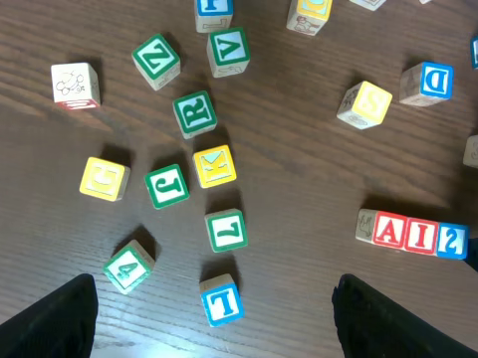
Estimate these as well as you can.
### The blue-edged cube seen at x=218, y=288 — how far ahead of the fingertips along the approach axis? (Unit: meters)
0.129

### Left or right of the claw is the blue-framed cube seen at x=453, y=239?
right

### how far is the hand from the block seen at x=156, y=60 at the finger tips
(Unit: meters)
0.221

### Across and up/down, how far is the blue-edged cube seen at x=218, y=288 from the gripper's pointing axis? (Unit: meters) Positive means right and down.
0.005, 0.127

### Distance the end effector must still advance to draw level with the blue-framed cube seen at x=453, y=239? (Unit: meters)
0.163

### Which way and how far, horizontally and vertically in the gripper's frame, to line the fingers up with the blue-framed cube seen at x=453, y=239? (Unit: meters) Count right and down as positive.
0.215, 0.101

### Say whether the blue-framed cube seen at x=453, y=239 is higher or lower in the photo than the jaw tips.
higher

